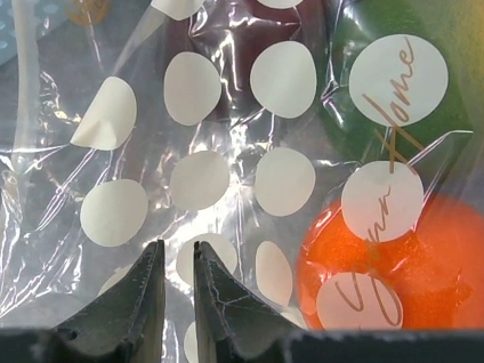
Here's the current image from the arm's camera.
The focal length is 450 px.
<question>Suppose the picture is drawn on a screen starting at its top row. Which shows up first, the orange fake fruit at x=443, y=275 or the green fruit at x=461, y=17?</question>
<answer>The green fruit</answer>
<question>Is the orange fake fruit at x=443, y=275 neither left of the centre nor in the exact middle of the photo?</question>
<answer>Yes</answer>
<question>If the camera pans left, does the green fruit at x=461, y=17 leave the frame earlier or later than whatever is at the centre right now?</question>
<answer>Earlier</answer>
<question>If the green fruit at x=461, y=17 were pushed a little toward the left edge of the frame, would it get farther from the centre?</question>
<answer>No</answer>
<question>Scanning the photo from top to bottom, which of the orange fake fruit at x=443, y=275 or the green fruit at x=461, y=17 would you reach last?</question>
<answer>The orange fake fruit</answer>
